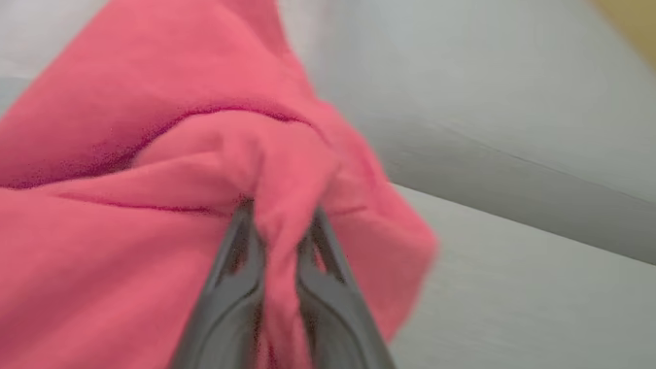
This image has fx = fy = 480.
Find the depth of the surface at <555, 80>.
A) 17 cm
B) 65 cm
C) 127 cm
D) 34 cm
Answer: B
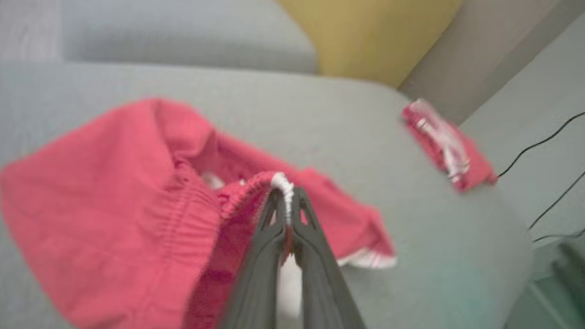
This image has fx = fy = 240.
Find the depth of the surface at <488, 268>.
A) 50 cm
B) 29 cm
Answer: B
